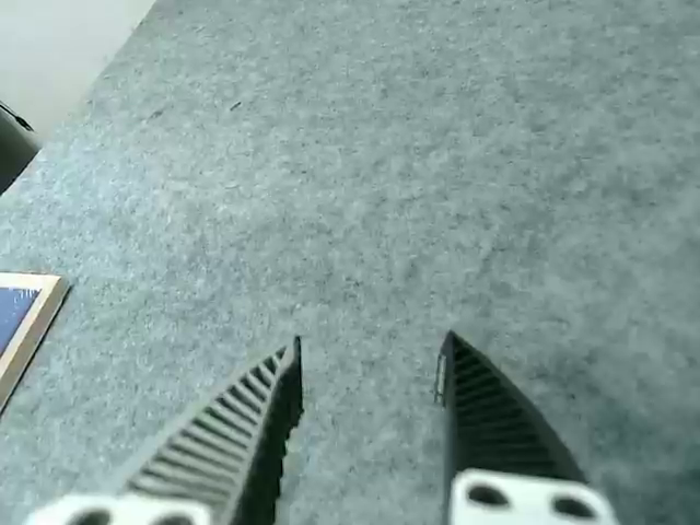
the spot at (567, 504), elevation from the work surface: 9 cm
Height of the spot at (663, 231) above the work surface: 0 cm
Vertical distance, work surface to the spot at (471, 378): 7 cm
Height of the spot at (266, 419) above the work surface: 9 cm
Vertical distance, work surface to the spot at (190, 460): 10 cm
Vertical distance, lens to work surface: 18 cm
